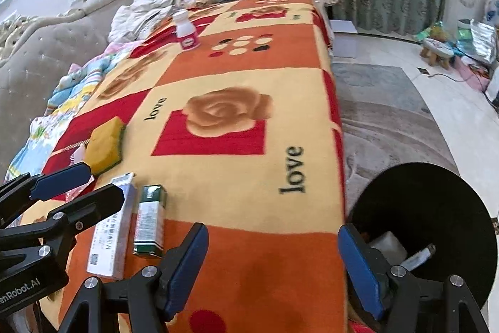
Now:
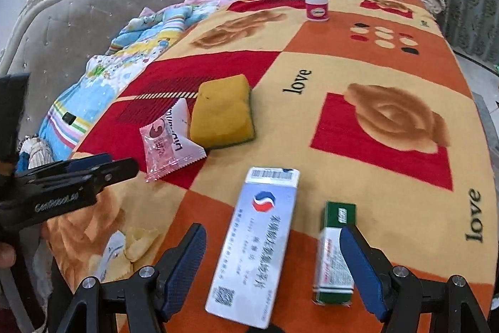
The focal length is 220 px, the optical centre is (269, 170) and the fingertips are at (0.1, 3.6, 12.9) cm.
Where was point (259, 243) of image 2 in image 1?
[109, 222]
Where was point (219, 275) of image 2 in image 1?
[92, 247]
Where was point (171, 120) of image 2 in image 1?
[73, 160]
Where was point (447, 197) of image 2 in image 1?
[258, 161]
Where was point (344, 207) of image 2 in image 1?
[152, 188]
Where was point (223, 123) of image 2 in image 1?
[99, 155]
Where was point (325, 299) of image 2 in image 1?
[138, 250]
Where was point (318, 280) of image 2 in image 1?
[135, 238]
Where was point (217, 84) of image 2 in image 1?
[101, 128]
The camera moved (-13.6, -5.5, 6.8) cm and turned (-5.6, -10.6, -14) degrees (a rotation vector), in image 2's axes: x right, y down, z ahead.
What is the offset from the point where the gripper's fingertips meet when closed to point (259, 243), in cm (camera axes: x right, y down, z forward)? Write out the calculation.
Match in image 1: (109, 222)
Lens distortion: too large to triangulate
Depth by eye: about 15.1 cm
Right of the camera: about -0.7 cm
Down from the camera: about 5.2 cm
Offset = (right, down, depth) - fingertips = (-0.7, 5.2, 15.1) - (0.1, 3.6, 12.9) = (-0.8, 1.6, 2.2) cm
Between the fingers? no
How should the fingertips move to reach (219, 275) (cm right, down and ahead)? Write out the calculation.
Match in image 1: (92, 247)
Lens distortion: large, but it has little effect on this depth
With the camera's turn undone = (92, 247) rotated by (5.6, 10.6, 14) degrees = (145, 182)
Parallax in y = 182 - 275 = -93 px
Pixels from centre = 182 - 170 = 12 px
Depth = (focal length * move down - pixels from centre * move ahead) / parallax = (220 * (-5.5) - 12 * 6.8) / (-93) = (-1210 - 81.6) / (-93) = -1291.6 / (-93) = 13.9 cm
Right of the camera: about -3.5 cm
Down from the camera: about 7.3 cm
Offset = (right, down, depth) - fingertips = (-3.5, 7.3, 13.9) - (0.1, 3.6, 12.9) = (-3.6, 3.7, 1.0) cm
Between the fingers? no
